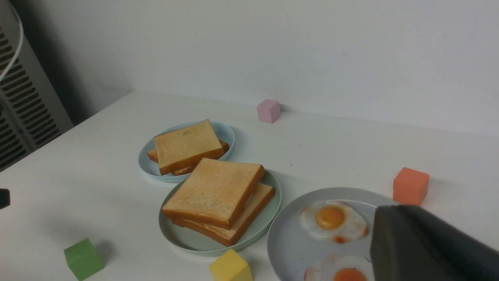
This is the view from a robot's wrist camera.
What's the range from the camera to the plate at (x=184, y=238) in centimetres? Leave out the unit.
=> 50.5
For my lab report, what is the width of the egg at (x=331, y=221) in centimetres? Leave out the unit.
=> 8.5
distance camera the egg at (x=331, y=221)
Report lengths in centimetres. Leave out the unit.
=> 46.8
